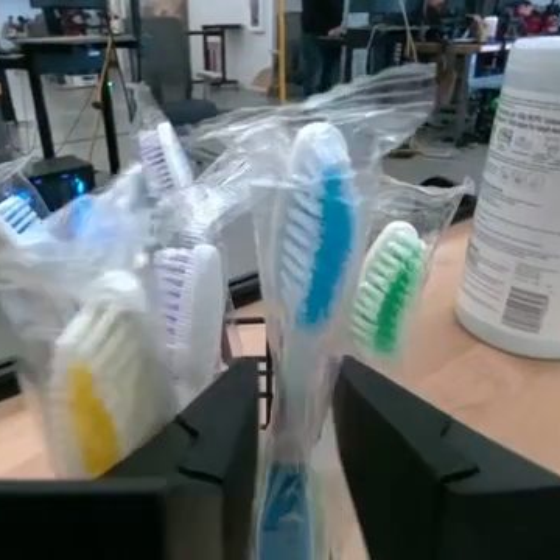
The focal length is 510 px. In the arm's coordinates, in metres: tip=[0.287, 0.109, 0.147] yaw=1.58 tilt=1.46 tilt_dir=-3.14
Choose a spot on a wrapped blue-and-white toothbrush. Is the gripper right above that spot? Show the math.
Wrapped blue-and-white toothbrush: at (318, 234)
Spot straight below the gripper: (291, 372)
Error right in the picture ≈ 0.004 m
Error up in the picture ≈ 0.008 m
Picture right, in the arm's axes = (cos(yaw), sin(yaw)) = (cos(1.58), sin(1.58)) = (-0.009, 1.000)
Picture up, in the arm's axes = (-sin(yaw), cos(yaw)) = (-1.000, -0.009)
Move = error right × picture right + error up × picture up = 0.004 × (-0.009, 1.000) + 0.008 × (-1.000, -0.009) = (-0.008, 0.004) m
Goal = tip + move = (0.287, 0.109) + (-0.008, 0.004) = (0.279, 0.113) m
Length of the move = √((-0.008)² + 0.004²) = 0.009 m
Lined up (within 0.02 m)? 0.009 < 0.02, so yes
